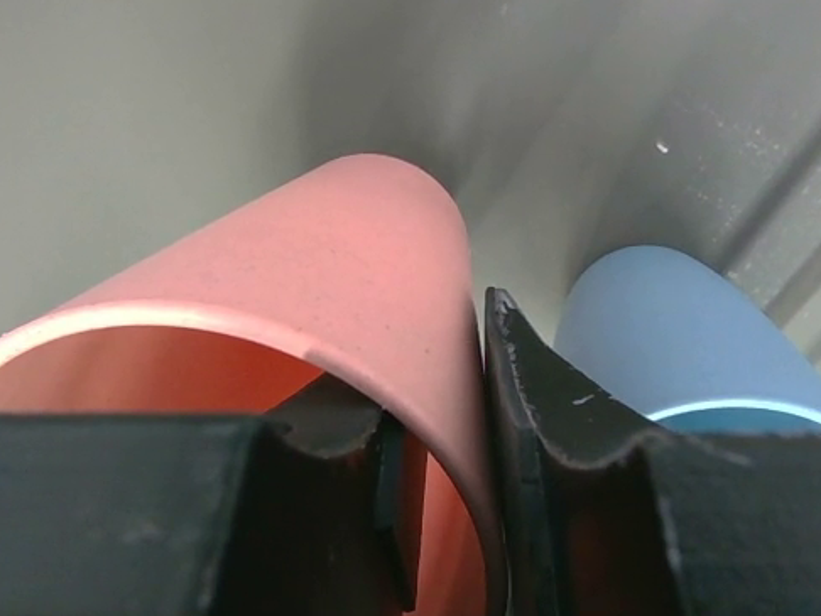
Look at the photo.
> Could you work out how far sideways the hand needs to shift to line up with the blue cup located at (x=690, y=329)?
A) 0.054 meters to the left B) 0.054 meters to the right
B) 0.054 meters to the right
> What distance separates the blue cup located at (x=690, y=329) from the camera?
A) 0.223 meters B) 0.153 meters
B) 0.153 meters
